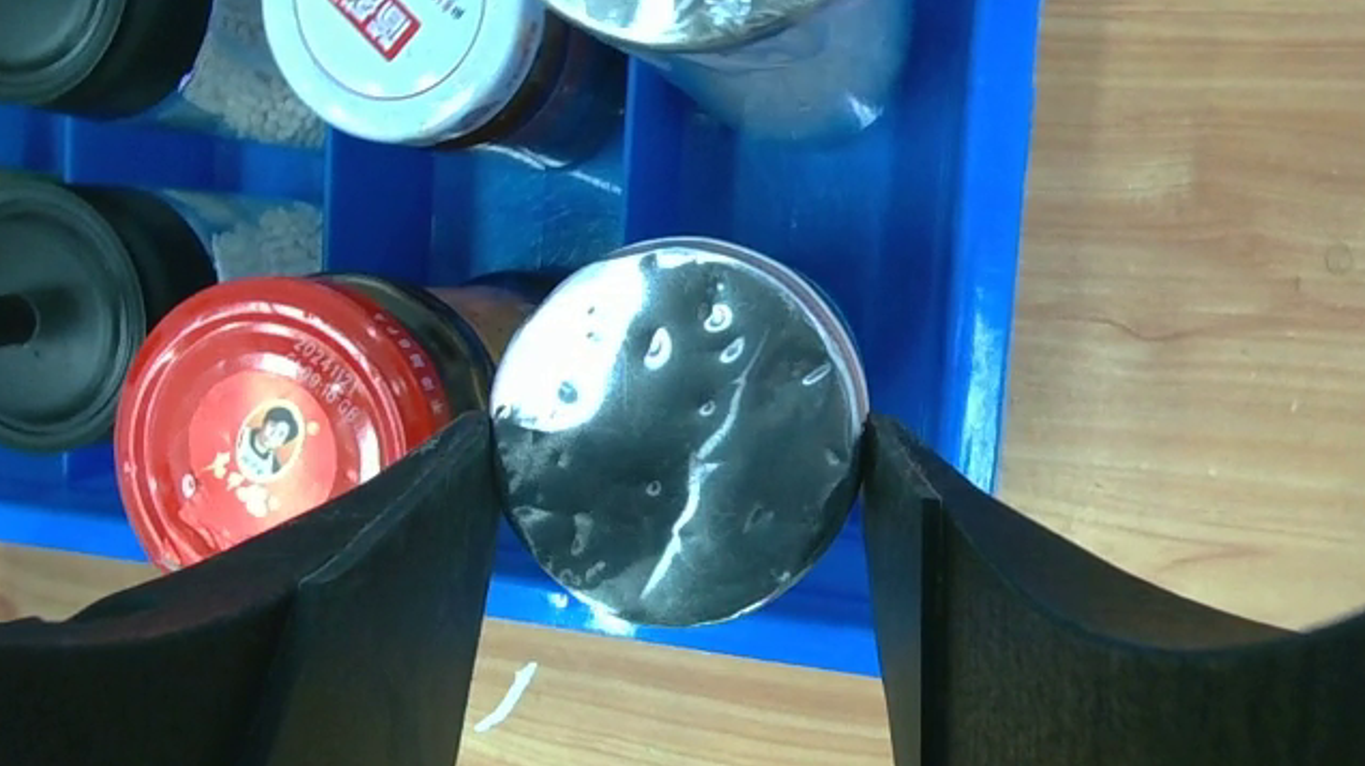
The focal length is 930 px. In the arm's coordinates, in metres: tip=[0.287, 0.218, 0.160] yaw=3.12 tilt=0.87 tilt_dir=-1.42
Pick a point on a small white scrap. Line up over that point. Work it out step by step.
Small white scrap: pixel (522, 676)
Going straight down, the gripper lands at: (682, 444)
Offset right in the picture ≈ -0.093 m
Offset up in the picture ≈ -0.103 m
Picture right, in the arm's axes = (cos(yaw), sin(yaw)) = (cos(3.12), sin(3.12)) = (-1.000, 0.022)
Picture up, in the arm's axes = (-sin(yaw), cos(yaw)) = (-0.022, -1.000)
Move = offset right × picture right + offset up × picture up = -0.093 × (-1.000, 0.022) + (-0.103) × (-0.022, -1.000) = (0.095, 0.101) m
New position = tip + move = (0.287, 0.218) + (0.095, 0.101) = (0.382, 0.319) m
Distance to move = √(0.095² + 0.101²) = 0.139 m
Lined up before moving (within 0.02 m)? 0.139 ≥ 0.02, so no
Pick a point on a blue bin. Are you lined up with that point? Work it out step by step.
Blue bin: pixel (883, 211)
Going straight down, the gripper lands at: (682, 444)
Offset right in the picture ≈ 0.028 m
Offset up in the picture ≈ 0.051 m
Picture right, in the arm's axes = (cos(yaw), sin(yaw)) = (cos(3.12), sin(3.12)) = (-1.000, 0.022)
Picture up, in the arm's axes = (-sin(yaw), cos(yaw)) = (-0.022, -1.000)
Move = offset right × picture right + offset up × picture up = 0.028 × (-1.000, 0.022) + 0.051 × (-0.022, -1.000) = (-0.029, -0.050) m
New position = tip + move = (0.287, 0.218) + (-0.029, -0.050) = (0.258, 0.168) m
Distance to move = √((-0.029)² + (-0.050)²) = 0.058 m
Lined up (within 0.02 m)? 0.058 ≥ 0.02, so no
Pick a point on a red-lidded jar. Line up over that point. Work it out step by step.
Red-lidded jar: pixel (301, 376)
Going straight down, the gripper lands at: (682, 444)
Offset right in the picture ≈ -0.067 m
Offset up in the picture ≈ 0.010 m
Picture right, in the arm's axes = (cos(yaw), sin(yaw)) = (cos(3.12), sin(3.12)) = (-1.000, 0.022)
Picture up, in the arm's axes = (-sin(yaw), cos(yaw)) = (-0.022, -1.000)
Move = offset right × picture right + offset up × picture up = -0.067 × (-1.000, 0.022) + 0.010 × (-0.022, -1.000) = (0.067, -0.011) m
New position = tip + move = (0.287, 0.218) + (0.067, -0.011) = (0.354, 0.207) m
Distance to move = √(0.067² + (-0.011)²) = 0.068 m
Lined up before moving (within 0.02 m)? 0.068 ≥ 0.02, so no
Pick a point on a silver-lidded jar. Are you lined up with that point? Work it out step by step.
Silver-lidded jar: pixel (679, 383)
Going straight down, the gripper lands at: (682, 444)
Offset right in the picture ≈ 0.004 m
Offset up in the picture ≈ 0.011 m
Picture right, in the arm's axes = (cos(yaw), sin(yaw)) = (cos(3.12), sin(3.12)) = (-1.000, 0.022)
Picture up, in the arm's axes = (-sin(yaw), cos(yaw)) = (-0.022, -1.000)
Move = offset right × picture right + offset up × picture up = 0.004 × (-1.000, 0.022) + 0.011 × (-0.022, -1.000) = (-0.004, -0.011) m
New position = tip + move = (0.287, 0.218) + (-0.004, -0.011) = (0.283, 0.207) m
Distance to move = √((-0.004)² + (-0.011)²) = 0.012 m
Lined up (within 0.02 m)? 0.012 < 0.02, so yes
